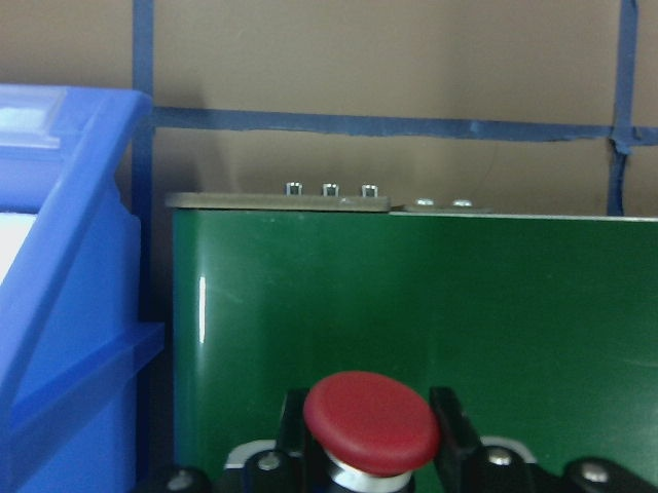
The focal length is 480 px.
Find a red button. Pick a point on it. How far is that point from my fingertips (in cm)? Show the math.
Where the fingertips would meet: at (368, 419), depth ≈ 16.0 cm
Red button: at (368, 420), depth ≈ 13.2 cm
Forward = object depth - fingertip depth = 13.2 - 16.0 = -2.8 cm
Right of the fingertips ≈ -0.2 cm
Down from the fingertips ≈ -1.0 cm
Distance = sqrt(forward^2 + right^2 + down^2) = sqrt((-2.8)^2 + (-0.2)^2 + (-1.0)^2) = 3.0 cm
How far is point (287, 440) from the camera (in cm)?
12.4
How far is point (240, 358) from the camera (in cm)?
17.0
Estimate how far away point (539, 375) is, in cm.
17.9
